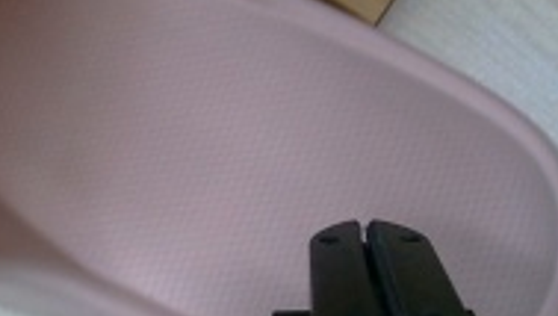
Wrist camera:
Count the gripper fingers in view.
Two
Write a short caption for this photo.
Dark gripper over a textured pink surface
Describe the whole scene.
A dusty pink object with a finely textured surface and a smooth, rounded rim fills most of the view. Two dark gripper fingers sit close together at the bottom, right of centre. A pale surface and a small piece of something tan show beyond the rim at the top.
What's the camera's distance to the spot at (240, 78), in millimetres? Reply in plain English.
Seen from the camera, the spot at (240, 78) lies at a depth of 169 millimetres.
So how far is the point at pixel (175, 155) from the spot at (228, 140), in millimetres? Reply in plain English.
Going straight from the point at pixel (175, 155) to the spot at (228, 140) covers 14 millimetres.
